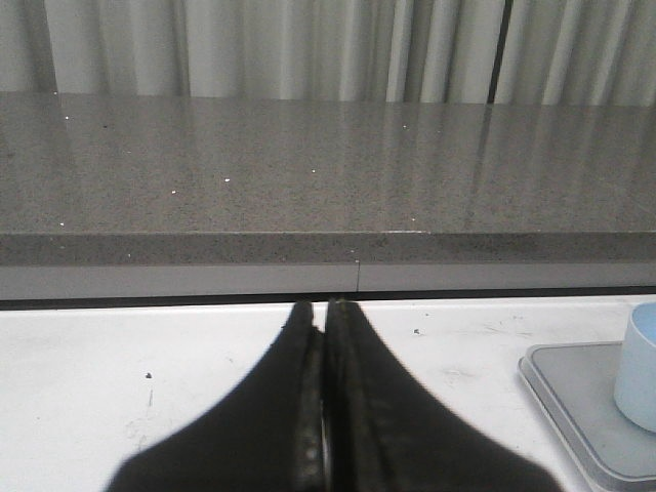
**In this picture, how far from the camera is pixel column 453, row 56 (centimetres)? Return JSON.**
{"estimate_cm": 112.6}

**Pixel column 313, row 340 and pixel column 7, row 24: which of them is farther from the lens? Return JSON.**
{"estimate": "pixel column 7, row 24"}

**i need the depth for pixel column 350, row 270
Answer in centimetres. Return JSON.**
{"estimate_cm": 58.3}

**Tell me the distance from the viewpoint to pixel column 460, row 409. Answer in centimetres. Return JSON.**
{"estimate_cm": 46.0}

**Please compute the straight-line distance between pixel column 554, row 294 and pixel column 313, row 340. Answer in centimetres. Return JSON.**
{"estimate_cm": 59.8}

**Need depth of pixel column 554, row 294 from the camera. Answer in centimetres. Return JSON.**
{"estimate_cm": 62.7}

